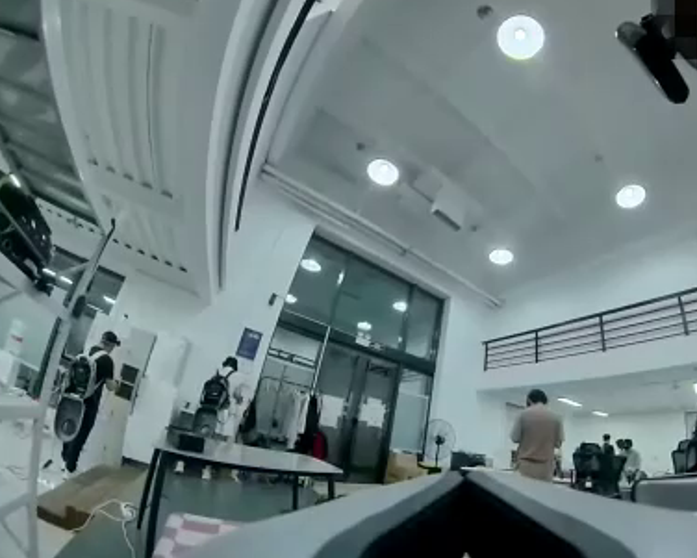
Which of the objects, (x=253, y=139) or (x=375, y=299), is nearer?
(x=253, y=139)

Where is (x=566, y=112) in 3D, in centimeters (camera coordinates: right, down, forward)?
(312.8, -291.2, 334.8)

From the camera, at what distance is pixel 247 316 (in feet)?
15.583

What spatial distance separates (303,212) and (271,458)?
488.6 cm

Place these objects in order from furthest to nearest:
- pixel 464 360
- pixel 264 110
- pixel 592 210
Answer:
pixel 464 360, pixel 592 210, pixel 264 110

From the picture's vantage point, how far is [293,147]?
19.392 feet

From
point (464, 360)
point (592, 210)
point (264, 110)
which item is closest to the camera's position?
point (264, 110)

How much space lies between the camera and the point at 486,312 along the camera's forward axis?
22.801ft

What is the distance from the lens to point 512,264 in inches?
241.83

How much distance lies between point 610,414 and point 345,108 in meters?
8.875

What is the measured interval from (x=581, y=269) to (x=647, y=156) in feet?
9.370

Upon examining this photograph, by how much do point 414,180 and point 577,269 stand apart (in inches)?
164.41

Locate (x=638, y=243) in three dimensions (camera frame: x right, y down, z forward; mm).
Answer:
(5724, -1084, 3757)

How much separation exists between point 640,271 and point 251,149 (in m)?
6.749

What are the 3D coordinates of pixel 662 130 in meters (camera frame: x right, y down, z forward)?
(4.605, -2.844, 2.492)

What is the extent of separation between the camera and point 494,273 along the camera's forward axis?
21.828ft

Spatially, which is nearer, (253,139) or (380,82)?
(253,139)

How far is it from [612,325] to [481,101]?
15.284ft

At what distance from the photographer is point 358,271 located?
6.308m

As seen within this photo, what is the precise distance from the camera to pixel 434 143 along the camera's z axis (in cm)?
488.2

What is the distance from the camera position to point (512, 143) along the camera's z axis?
4208 millimetres

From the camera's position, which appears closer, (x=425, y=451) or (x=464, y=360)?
(x=425, y=451)

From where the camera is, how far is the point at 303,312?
5422 millimetres
